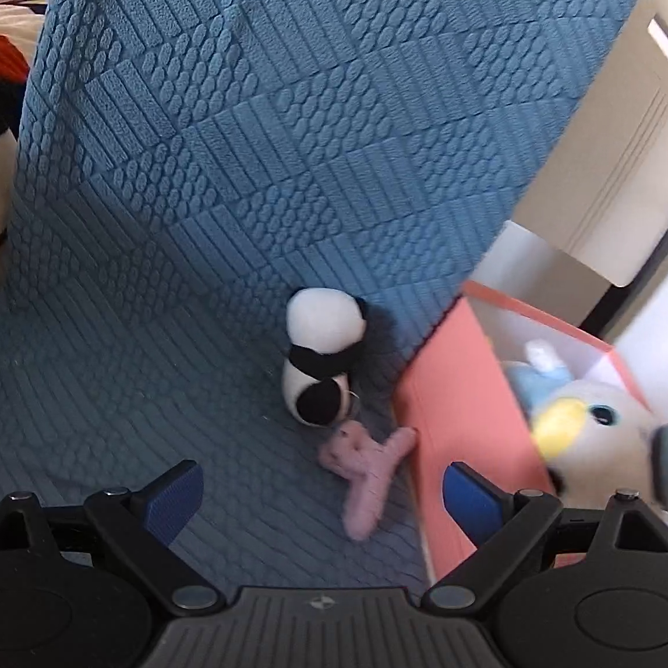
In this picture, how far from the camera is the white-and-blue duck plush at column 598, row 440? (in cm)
around 23.3 cm
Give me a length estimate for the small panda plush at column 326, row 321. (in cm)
around 10.4 cm
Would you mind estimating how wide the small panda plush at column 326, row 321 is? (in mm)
around 52 mm
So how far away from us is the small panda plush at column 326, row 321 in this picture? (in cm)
around 32.3 cm
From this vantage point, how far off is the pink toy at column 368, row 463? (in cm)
around 31.6 cm
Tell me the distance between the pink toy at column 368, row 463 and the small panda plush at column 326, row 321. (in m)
around 0.109 m
